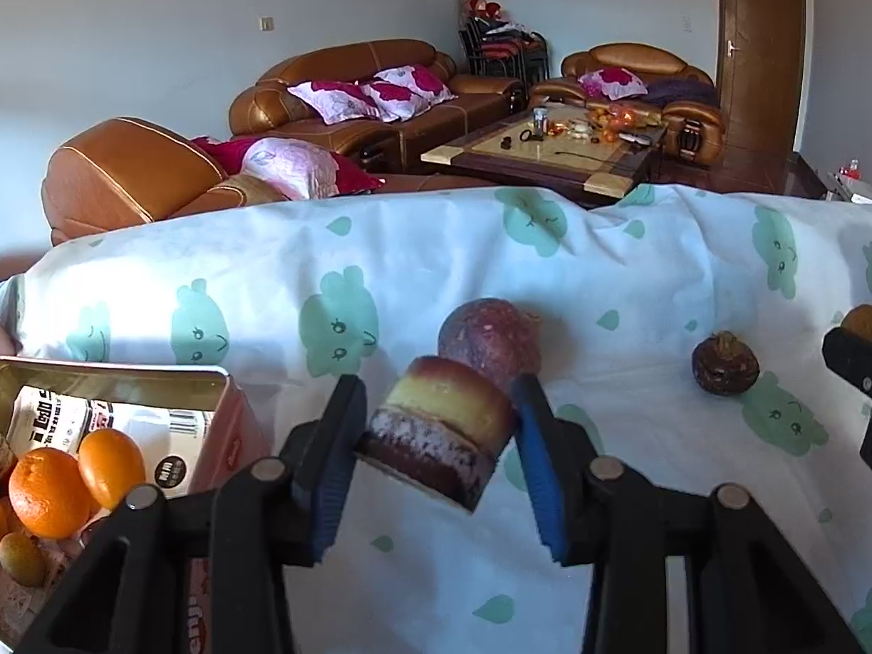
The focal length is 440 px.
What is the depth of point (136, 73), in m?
1.691
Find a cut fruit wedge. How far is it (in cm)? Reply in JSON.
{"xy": [439, 431], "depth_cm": 9.0}
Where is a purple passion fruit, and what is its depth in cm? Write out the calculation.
Location: (489, 342)
Endpoints: (449, 314), (540, 367)
Span in pixels = sqrt((540 - 449)^2 + (367 - 314)^2) = 105 px
Physical span: about 4.7 cm
Depth = focal length * physical span / span in pixels = 440 * 4.7 / 105 = 19.7 cm
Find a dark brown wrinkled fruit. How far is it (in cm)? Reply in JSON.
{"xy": [726, 363], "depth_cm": 18.5}
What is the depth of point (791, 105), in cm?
285.3
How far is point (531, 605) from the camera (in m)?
0.118
